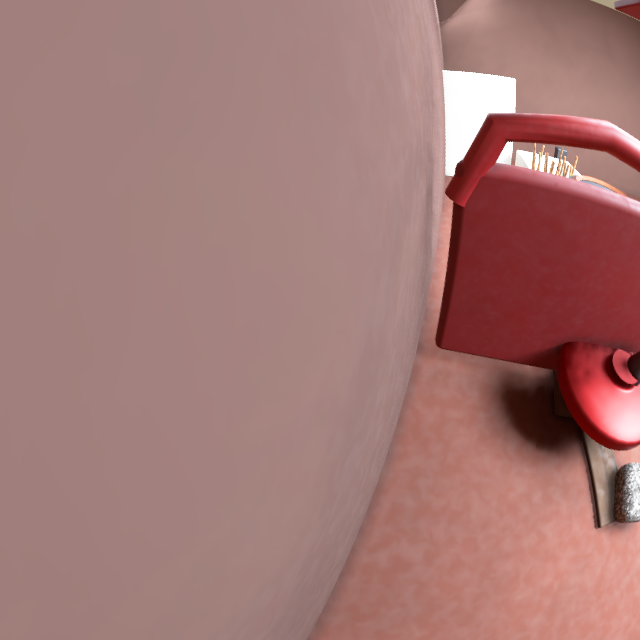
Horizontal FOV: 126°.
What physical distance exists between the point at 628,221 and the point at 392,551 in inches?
39.68

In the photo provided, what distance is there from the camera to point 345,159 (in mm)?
132

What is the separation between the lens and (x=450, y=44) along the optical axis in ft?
5.422

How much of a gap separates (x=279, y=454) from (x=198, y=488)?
2.09 inches

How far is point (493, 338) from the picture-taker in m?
0.800

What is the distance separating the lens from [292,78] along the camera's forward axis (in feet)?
0.253

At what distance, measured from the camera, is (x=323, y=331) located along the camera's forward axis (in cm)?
14.5

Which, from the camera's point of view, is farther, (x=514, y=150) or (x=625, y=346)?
(x=514, y=150)

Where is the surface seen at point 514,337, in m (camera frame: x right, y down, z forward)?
(0.598, 0.054, 0.758)

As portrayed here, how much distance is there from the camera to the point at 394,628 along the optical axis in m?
0.435

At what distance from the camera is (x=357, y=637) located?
432mm

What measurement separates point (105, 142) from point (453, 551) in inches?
36.73

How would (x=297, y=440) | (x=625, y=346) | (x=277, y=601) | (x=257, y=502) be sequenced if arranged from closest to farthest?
(x=257, y=502), (x=297, y=440), (x=277, y=601), (x=625, y=346)

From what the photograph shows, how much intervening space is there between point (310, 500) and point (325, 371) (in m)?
0.103

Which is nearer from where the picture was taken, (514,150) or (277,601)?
(277,601)

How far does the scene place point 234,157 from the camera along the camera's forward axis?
66 millimetres

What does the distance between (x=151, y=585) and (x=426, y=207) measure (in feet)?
2.282

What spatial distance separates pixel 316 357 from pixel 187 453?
0.084 meters

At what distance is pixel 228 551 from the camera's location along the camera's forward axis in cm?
9.1

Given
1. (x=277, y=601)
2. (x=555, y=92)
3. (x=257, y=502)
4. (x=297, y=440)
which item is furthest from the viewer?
(x=555, y=92)

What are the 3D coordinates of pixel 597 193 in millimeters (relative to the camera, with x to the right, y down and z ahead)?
(589, -268, 374)

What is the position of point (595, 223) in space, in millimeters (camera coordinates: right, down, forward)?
(610, -214, 413)

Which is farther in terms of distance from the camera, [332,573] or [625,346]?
[625,346]
